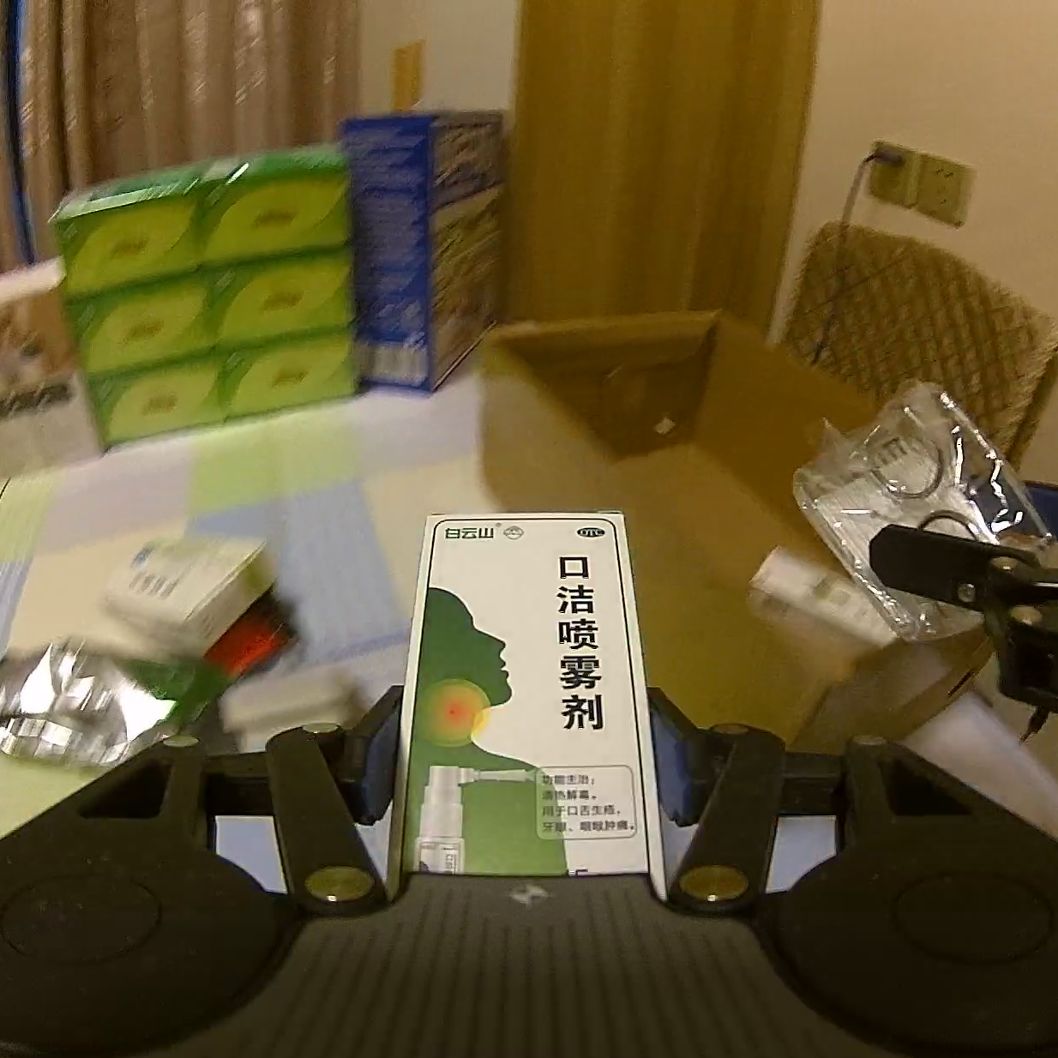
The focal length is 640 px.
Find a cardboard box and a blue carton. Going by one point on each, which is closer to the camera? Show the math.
Cardboard box: pixel (528, 752), depth ~ 11.2 cm
Blue carton: pixel (423, 171), depth ~ 46.0 cm
Comparison: 11.2 < 46.0
Closer to the camera: cardboard box
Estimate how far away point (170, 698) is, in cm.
26.9
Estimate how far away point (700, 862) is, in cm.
6.4
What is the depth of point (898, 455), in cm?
19.3
